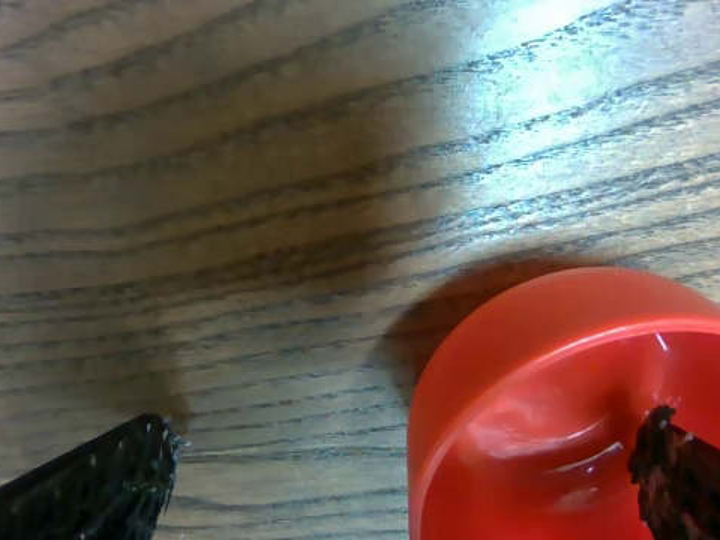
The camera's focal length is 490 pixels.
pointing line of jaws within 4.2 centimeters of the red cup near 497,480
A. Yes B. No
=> A.
